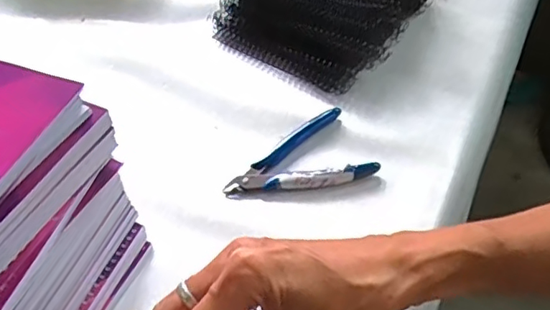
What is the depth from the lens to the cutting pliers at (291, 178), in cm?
44.7
